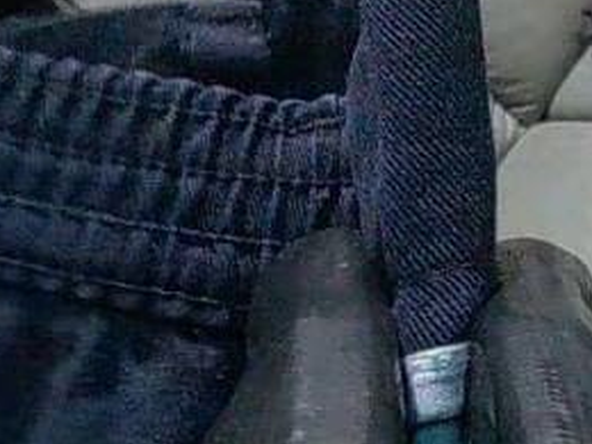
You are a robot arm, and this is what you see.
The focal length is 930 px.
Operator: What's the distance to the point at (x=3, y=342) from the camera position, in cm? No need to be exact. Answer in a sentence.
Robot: The estimated depth of the point at (x=3, y=342) from the camera is 12 cm.
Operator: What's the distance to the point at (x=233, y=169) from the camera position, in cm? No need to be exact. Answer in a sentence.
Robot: The estimated depth of the point at (x=233, y=169) from the camera is 12 cm.
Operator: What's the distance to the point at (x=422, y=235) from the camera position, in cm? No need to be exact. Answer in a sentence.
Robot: The estimated depth of the point at (x=422, y=235) from the camera is 8 cm.
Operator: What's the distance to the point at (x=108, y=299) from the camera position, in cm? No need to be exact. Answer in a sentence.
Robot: The estimated depth of the point at (x=108, y=299) from the camera is 12 cm.
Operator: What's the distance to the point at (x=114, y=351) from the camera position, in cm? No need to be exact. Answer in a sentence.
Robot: The estimated depth of the point at (x=114, y=351) from the camera is 12 cm.
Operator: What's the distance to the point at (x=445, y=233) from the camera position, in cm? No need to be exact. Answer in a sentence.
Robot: The estimated depth of the point at (x=445, y=233) from the camera is 8 cm.
